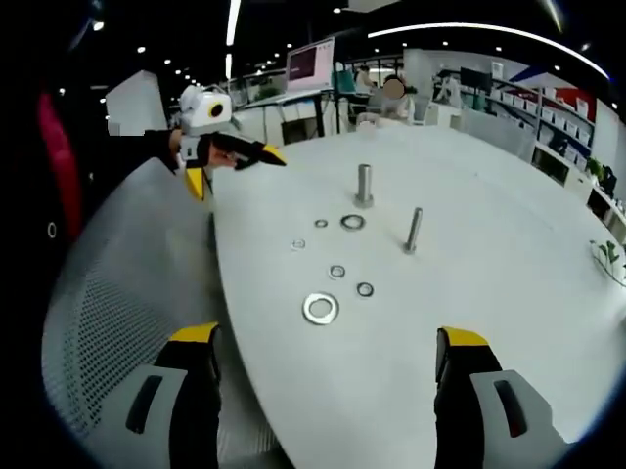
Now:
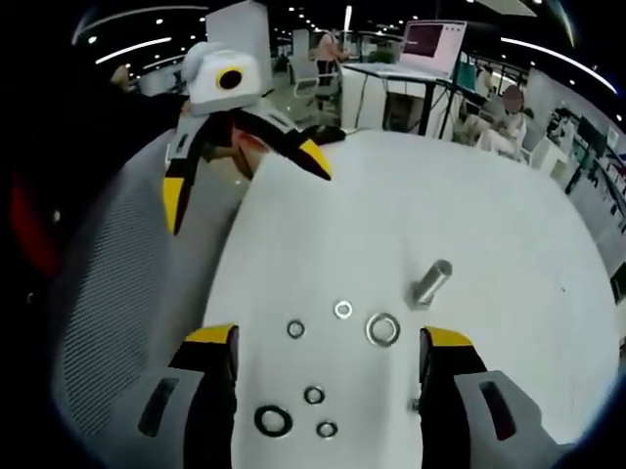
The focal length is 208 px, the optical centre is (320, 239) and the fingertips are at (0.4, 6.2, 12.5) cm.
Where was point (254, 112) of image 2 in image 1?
[228, 133]
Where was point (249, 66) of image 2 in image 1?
[226, 101]
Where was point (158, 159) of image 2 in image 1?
[157, 173]
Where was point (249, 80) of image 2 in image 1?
[227, 110]
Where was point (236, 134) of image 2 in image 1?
[212, 154]
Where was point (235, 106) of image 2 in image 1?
[215, 129]
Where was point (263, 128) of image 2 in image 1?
[236, 143]
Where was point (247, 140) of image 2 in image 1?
[219, 157]
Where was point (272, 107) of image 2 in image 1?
[236, 131]
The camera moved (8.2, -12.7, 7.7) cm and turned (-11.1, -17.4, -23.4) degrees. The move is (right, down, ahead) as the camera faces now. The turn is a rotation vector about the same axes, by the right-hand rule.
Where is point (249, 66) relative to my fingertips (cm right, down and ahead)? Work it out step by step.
Match in image 1: (226, 101)
Lens distortion: large, but it has little effect on this depth
With the camera's turn undone = (226, 101) rotated by (11.1, 17.4, 23.4) degrees = (360, 26)
Parallax in x = 360 − 249 = 111 px
Pixels from centre = 360 − 320 = 40 px
Depth = (focal length × move right − pixels from centre × move ahead) ÷ parallax = (208 × 8.2 − 40 × 7.7) ÷ 111 = (1705.6 − 308) ÷ 111 = 1397.6 ÷ 111 = 12.6 cm
Right of the camera ≈ -6.1 cm
Down from the camera ≈ -15.0 cm
From the fingertips = (right, down, depth) − fingertips = (-6.1, -15.0, 12.6) − (0.4, 6.2, 12.5) = (-6.5, -21.2, 0.1) cm
If I closed now, would that point be between the fingertips? no
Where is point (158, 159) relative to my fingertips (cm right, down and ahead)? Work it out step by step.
Match in image 1: (157, 173)
Lens distortion: large, but it has little effect on this depth
With the camera's turn undone = (157, 173) rotated by (11.1, 17.4, 23.4) degrees = (272, 94)
Parallax in x = 272 − 158 = 114 px
Pixels from centre = 272 − 320 = -48 px
Depth = (focal length × move right − pixels from centre × move ahead) ÷ parallax = (208 × 8.2 − (-48) × 7.7) ÷ 114 = (1705.6 − (-369.6)) ÷ 114 = 2075.2 ÷ 114 = 18.2 cm
Right of the camera ≈ -19.7 cm
Down from the camera ≈ -9.7 cm
From the fingertips = (right, down, depth) − fingertips = (-19.7, -9.7, 18.2) − (0.4, 6.2, 12.5) = (-20.1, -15.9, 5.7) cm
If I closed now, would that point be between the fingertips? no
